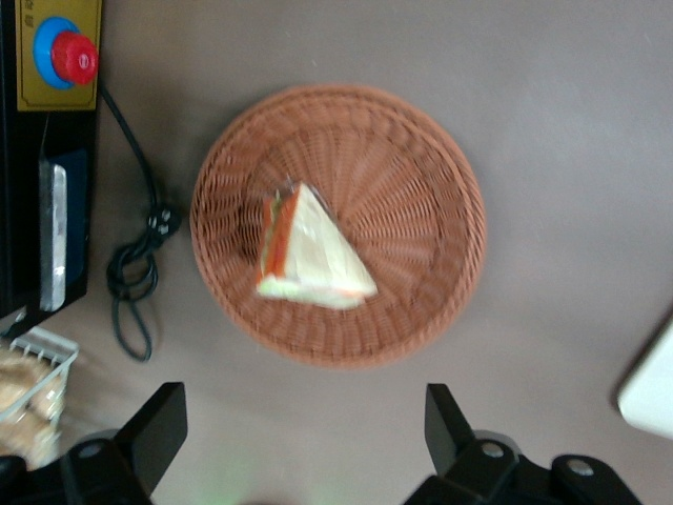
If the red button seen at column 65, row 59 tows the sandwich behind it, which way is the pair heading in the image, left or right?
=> left
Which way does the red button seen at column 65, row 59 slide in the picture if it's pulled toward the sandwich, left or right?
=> right
